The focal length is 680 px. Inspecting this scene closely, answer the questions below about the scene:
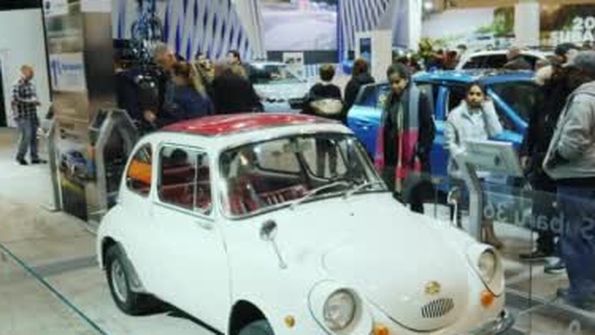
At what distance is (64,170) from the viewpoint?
783cm

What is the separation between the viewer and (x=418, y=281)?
3011 millimetres

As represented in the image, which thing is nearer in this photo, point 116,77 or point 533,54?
point 116,77

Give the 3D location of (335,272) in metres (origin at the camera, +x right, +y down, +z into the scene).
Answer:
(0.17, 0.47, 3.04)

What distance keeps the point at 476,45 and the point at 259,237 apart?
71.7 feet

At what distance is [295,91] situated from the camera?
47.1 ft

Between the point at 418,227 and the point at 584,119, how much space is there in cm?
138

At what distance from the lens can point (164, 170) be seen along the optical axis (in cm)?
418

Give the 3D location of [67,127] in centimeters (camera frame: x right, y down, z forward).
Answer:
(-254, -44, 764)

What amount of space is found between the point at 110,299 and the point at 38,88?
42.6ft

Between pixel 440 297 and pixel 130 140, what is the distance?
14.4ft

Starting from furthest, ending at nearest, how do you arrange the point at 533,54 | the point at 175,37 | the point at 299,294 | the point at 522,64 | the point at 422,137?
the point at 175,37
the point at 533,54
the point at 522,64
the point at 422,137
the point at 299,294

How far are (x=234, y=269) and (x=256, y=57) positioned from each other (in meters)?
13.9

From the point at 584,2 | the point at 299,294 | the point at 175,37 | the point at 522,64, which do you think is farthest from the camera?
the point at 584,2

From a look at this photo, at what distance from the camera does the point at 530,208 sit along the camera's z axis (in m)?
4.71

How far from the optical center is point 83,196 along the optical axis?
747 centimetres

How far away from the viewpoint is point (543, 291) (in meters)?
4.43

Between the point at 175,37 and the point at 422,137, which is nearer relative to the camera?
the point at 422,137

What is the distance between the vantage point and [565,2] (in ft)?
105

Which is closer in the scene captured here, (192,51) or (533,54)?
(533,54)

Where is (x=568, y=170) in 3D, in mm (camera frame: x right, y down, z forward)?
(1731, 20, 4305)

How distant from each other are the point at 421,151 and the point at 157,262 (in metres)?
2.60

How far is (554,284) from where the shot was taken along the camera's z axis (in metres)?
4.44
